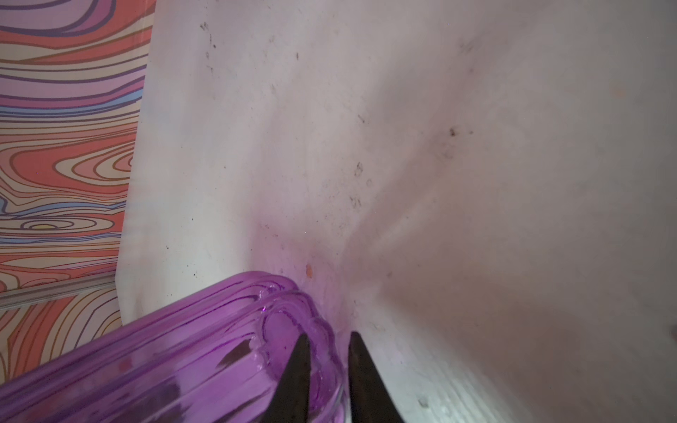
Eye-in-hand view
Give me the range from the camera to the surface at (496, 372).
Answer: 7.9 cm.
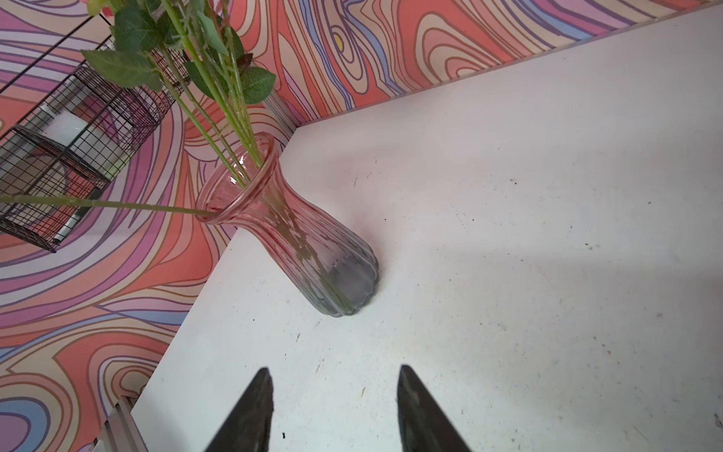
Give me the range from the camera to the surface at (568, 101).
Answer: 38.2 cm.
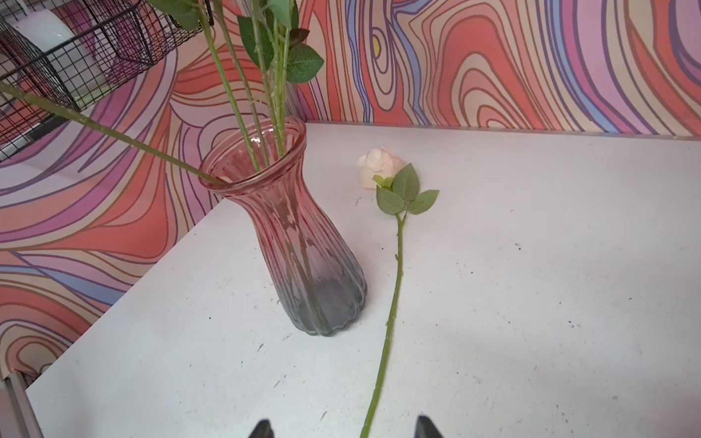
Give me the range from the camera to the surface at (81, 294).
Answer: 56.9 cm.
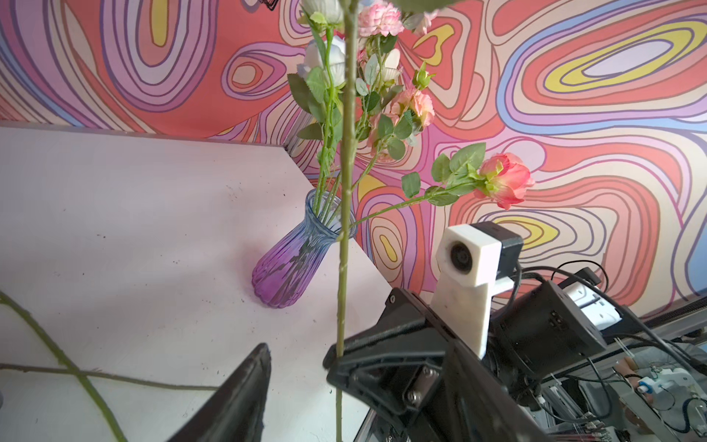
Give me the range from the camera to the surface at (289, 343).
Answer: 45.4 cm.
